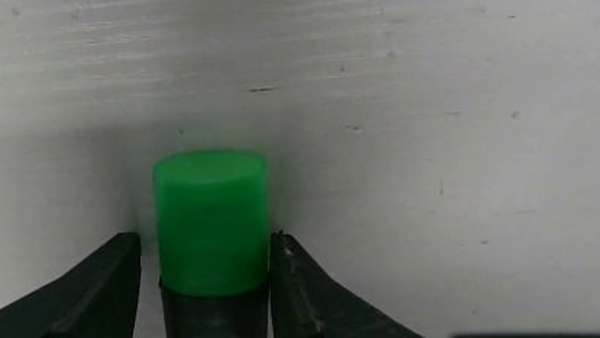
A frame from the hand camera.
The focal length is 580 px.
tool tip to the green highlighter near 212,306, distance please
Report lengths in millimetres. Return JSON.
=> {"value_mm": 17}
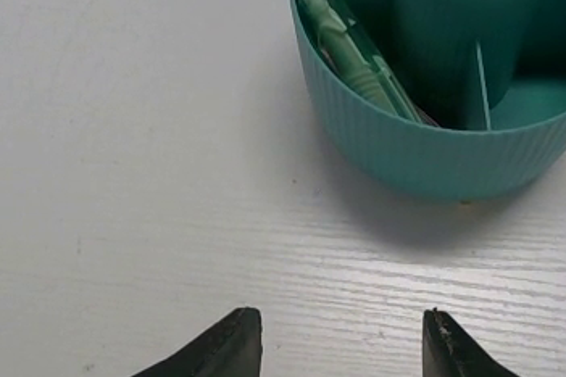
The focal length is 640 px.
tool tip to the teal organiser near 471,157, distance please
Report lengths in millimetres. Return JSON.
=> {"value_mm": 125}
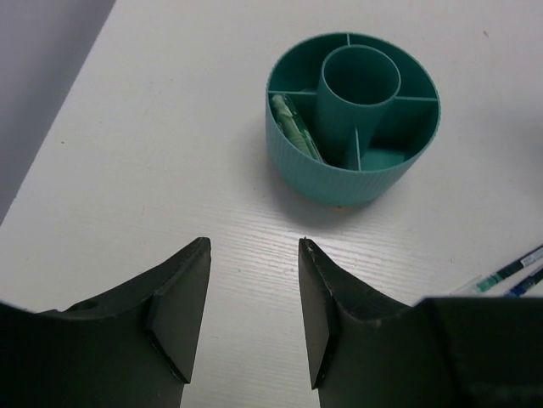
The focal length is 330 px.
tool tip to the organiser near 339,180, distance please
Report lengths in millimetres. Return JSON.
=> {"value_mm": 139}
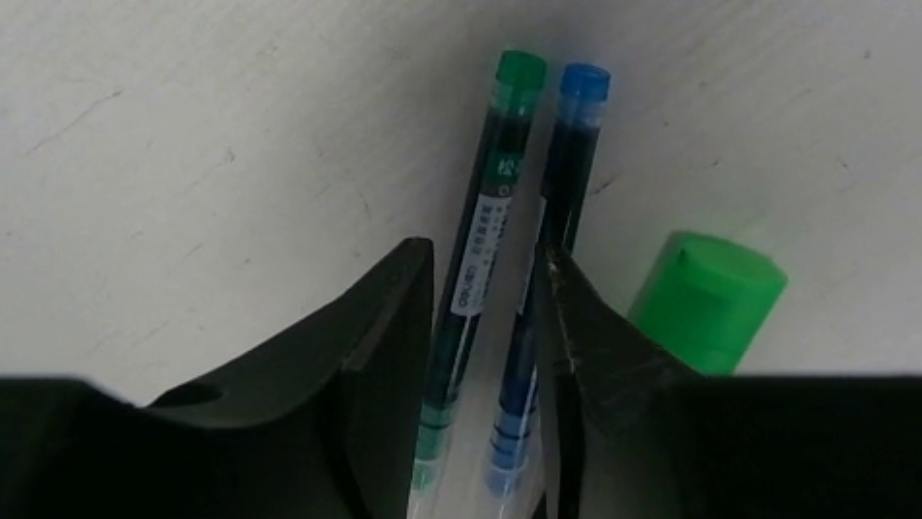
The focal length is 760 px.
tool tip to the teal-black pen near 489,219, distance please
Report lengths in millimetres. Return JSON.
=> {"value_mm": 12}
